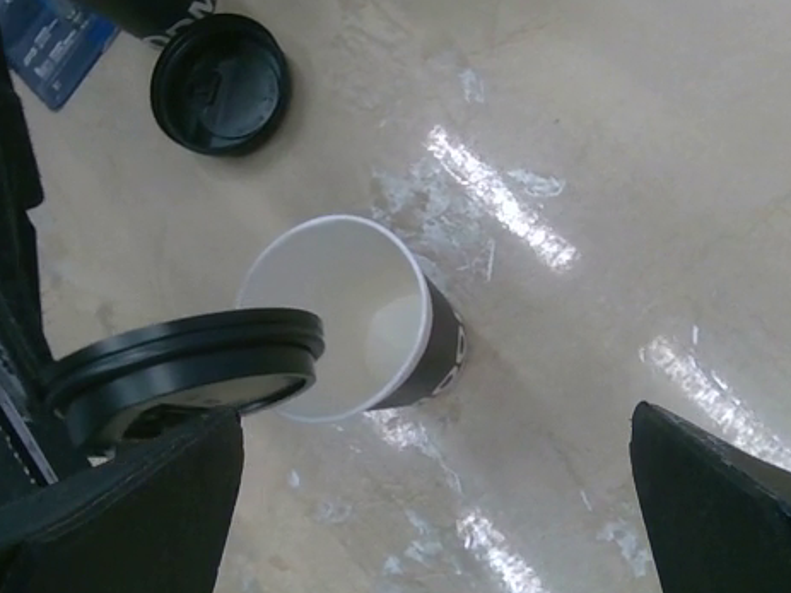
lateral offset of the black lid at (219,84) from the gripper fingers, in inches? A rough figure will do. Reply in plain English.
The left-right offset of the black lid at (219,84) with respect to the end effector is 6 inches left.
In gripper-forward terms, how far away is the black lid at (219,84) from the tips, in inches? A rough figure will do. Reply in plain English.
Projected onto the approach axis, the distance from the fingertips to the black lid at (219,84) comes to 13 inches.
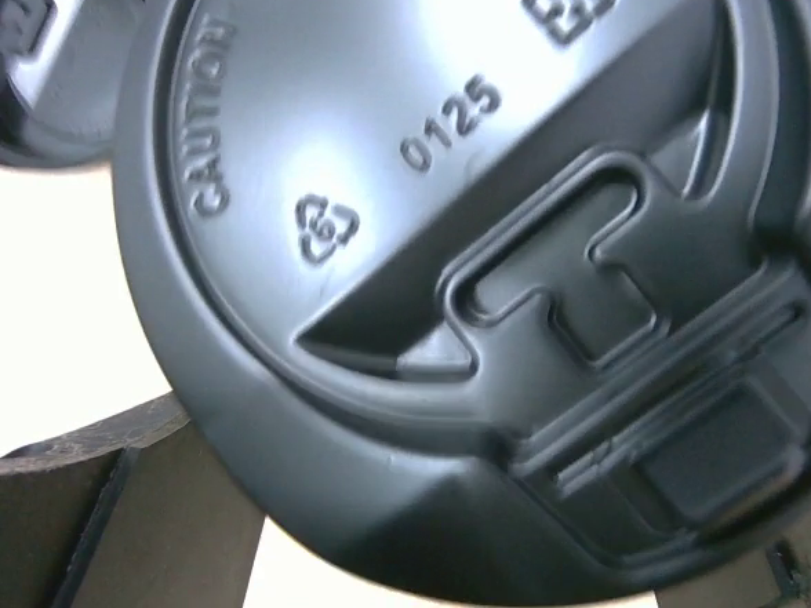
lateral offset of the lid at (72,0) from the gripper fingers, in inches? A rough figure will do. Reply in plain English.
The left-right offset of the lid at (72,0) with respect to the end effector is 5 inches left.
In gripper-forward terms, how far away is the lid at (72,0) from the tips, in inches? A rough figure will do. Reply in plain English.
Projected onto the approach axis, the distance from the fingertips to the lid at (72,0) comes to 4 inches.
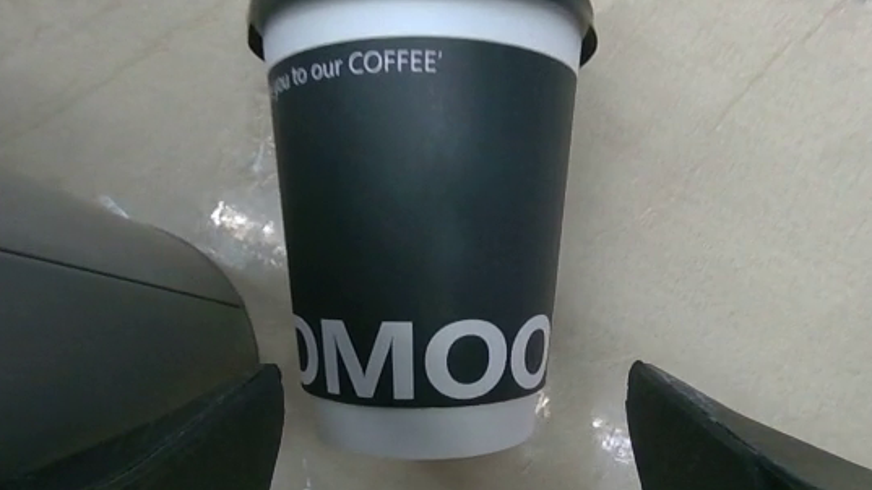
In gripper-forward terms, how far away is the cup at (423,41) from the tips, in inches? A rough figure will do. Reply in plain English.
Projected onto the approach axis, the distance from the fingertips to the cup comes to 2 inches.
